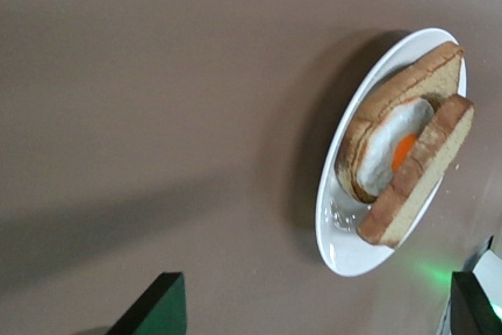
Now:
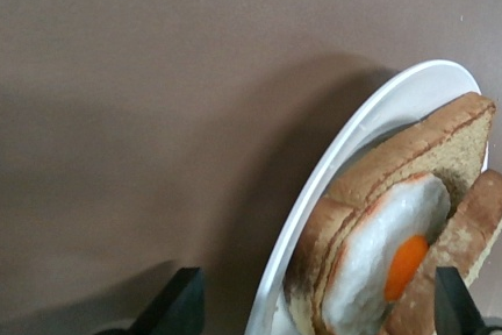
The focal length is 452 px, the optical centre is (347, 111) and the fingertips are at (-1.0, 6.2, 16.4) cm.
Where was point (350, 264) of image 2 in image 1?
[370, 152]
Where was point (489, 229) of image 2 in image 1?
[449, 131]
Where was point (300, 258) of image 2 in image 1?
[342, 149]
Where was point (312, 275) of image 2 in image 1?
[349, 158]
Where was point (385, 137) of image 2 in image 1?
[391, 76]
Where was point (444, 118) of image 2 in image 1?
[428, 61]
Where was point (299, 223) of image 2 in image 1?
[341, 133]
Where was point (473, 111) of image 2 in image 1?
[447, 56]
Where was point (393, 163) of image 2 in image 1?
[394, 94]
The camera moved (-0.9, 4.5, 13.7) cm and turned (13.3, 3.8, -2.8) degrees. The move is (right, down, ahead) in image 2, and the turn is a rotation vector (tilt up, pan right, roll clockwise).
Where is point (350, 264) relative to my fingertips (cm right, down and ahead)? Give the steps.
Same point in image 1: (370, 152)
Lens distortion: small, but the parallax is too slight for a reliable depth
Depth by eye ≈ 16.5 cm
Right of the camera = (x - centre x) · depth / focal length = (350 - 347) · 16.5 / 452 = 0.1 cm
Down from the camera = (y - centre y) · depth / focal length = (264 - 111) · 16.5 / 452 = 5.6 cm
From the fingertips = (right, down, depth) - fingertips = (0.1, 5.6, 16.5) - (-1.0, 6.2, 16.4) = (1.1, -0.6, 0.1) cm
Between the fingers? yes
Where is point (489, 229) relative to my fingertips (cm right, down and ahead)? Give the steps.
Same point in image 1: (449, 131)
Lens distortion: small
Without the rotation = (449, 131) rotated by (-13.3, -3.8, 2.8) degrees = (417, 243)
Parallax in x = 417 - 489 = -72 px
Pixels from centre = 417 - 347 = 70 px
Depth = (focal length · move right - pixels from centre · move ahead) / parallax = (452 · (-0.9) - 70 · 13.7) / (-72) = (-406.8 - 959) / (-72) = -1365.8 / (-72) = 19.0 cm
Right of the camera = (x - centre x) · depth / focal length = (489 - 347) · 19.0 / 452 = 6.0 cm
Down from the camera = (y - centre y) · depth / focal length = (229 - 111) · 19.0 / 452 = 5.0 cm
From the fingertips = (right, down, depth) - fingertips = (6.0, 5.0, 19.0) - (-1.0, 6.2, 16.4) = (7.0, -1.2, 2.6) cm
Between the fingers? no
